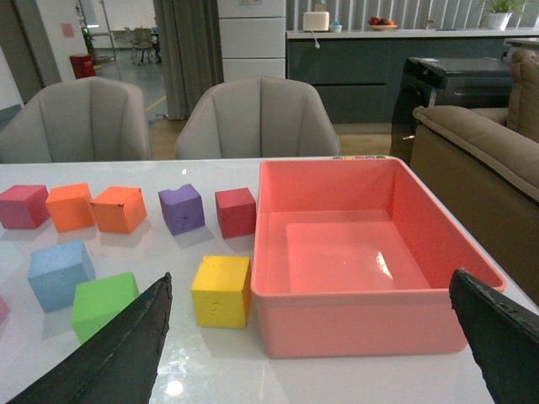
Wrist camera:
For the tool to point directly at the yellow cube, does it move up or down in the camera picture?
down
What is the lateral distance, with direction, from the gripper tips to the blue block at x=61, y=267? [inches]
left: 10.6 inches
What lateral offset separates the yellow cube from the gripper's fingertips? [inches]
left: 2.5 inches
Is the blue block at x=61, y=267 beyond where the jaws end up after a 18 inches advance along their pointing direction? Yes or no?
no
